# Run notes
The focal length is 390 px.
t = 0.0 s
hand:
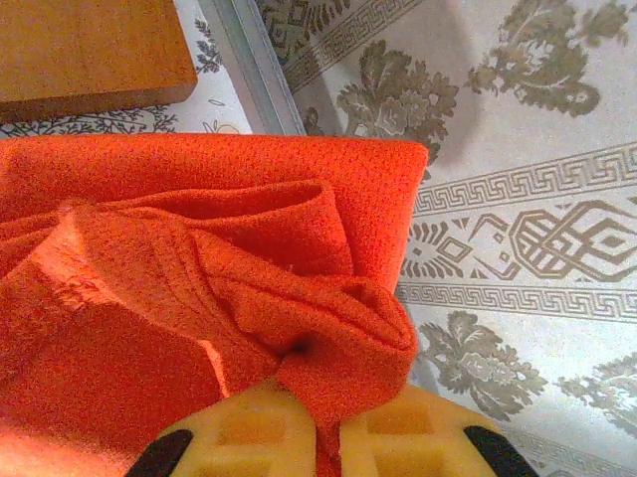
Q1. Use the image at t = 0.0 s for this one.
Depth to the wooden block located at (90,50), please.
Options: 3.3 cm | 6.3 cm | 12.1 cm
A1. 12.1 cm

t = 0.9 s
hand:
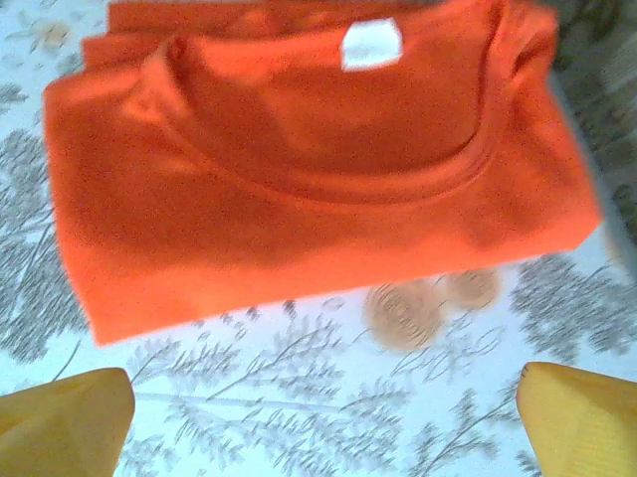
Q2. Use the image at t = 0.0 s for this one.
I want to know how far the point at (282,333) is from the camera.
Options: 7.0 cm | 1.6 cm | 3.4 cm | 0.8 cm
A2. 7.0 cm

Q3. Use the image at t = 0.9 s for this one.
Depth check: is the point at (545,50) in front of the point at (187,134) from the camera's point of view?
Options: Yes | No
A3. No

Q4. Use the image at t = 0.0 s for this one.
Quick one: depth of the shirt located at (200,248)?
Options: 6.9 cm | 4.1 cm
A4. 6.9 cm

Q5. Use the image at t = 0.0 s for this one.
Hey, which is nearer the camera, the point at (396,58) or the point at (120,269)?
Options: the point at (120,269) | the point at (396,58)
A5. the point at (120,269)

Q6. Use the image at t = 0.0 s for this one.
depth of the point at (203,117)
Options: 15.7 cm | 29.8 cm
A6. 15.7 cm

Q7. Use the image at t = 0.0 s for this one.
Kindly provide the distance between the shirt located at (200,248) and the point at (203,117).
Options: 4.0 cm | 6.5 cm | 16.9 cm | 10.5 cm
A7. 10.5 cm

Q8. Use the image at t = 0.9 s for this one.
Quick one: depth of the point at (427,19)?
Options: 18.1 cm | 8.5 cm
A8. 18.1 cm

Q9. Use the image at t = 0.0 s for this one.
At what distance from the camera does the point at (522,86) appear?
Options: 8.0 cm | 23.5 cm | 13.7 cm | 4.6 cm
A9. 13.7 cm

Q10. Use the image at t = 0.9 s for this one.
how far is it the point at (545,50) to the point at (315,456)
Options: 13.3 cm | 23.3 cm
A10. 23.3 cm

